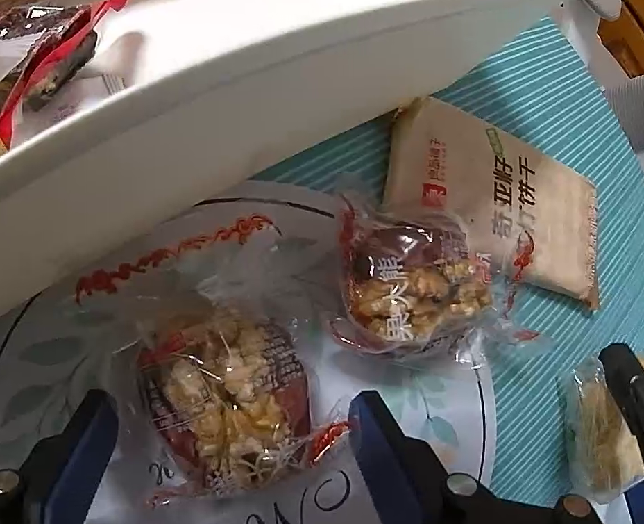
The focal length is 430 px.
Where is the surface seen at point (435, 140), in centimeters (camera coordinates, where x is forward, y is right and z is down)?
(15.0, 4.3, -4.4)

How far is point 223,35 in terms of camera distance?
145mm

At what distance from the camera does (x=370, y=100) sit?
0.118 metres

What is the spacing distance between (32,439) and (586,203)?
0.246m

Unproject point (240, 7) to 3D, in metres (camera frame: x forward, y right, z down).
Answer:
(0.150, -0.027, -0.104)

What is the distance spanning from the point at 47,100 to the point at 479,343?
0.173 metres

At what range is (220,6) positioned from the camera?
0.483ft

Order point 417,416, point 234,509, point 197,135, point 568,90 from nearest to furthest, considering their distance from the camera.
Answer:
point 197,135
point 234,509
point 417,416
point 568,90

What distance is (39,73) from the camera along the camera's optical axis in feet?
0.307

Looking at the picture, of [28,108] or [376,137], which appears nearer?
[28,108]

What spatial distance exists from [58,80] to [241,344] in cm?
9.7

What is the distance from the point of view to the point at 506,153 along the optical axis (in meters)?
0.162

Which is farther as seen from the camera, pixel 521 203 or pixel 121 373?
pixel 521 203

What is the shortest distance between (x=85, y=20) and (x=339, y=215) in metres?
0.108

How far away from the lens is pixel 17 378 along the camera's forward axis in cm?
10.6

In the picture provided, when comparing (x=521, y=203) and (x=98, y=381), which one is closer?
(x=98, y=381)

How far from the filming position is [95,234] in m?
0.088

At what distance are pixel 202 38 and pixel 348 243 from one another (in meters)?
0.096

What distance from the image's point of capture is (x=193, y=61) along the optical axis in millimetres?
49

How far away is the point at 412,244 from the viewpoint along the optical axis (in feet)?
0.407

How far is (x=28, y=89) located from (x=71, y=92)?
3.0 centimetres

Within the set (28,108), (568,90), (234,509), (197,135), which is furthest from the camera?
(568,90)

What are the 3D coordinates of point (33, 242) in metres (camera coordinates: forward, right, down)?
(0.067, -0.054, -0.005)
